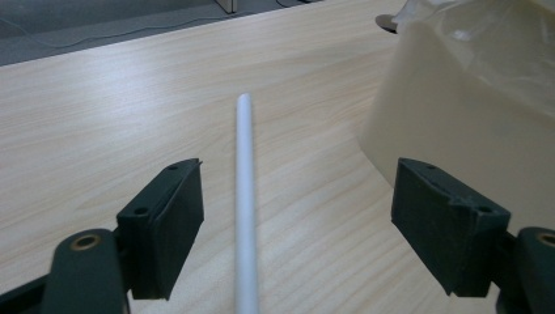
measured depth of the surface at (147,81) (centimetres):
25.0
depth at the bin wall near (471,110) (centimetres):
13.8
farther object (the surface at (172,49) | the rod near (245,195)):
surface at (172,49)
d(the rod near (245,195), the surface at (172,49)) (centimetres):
18.3
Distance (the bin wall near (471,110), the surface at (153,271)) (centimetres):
15.2
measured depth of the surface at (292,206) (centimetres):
19.4
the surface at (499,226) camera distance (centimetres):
6.5
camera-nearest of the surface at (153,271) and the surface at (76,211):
surface at (153,271)
